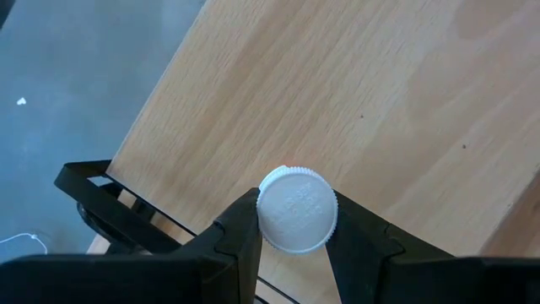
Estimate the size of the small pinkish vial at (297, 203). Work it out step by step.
Actual size ≈ 2.8 cm
Opposite edges: (297, 166), (297, 253)
Size in the image = 253 − 166 = 87 px
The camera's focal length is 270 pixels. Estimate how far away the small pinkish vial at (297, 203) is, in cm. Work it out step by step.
Depth = focal length × actual size ÷ size in the image = 270 × 2.8 ÷ 87 = 8.7 cm
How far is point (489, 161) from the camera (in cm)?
14.1
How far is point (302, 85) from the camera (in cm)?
14.8
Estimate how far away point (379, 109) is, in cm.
14.5
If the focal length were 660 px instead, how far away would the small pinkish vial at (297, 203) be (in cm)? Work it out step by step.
Depth = focal length × actual size ÷ size in the image = 660 × 2.8 ÷ 87 = 21.2 cm
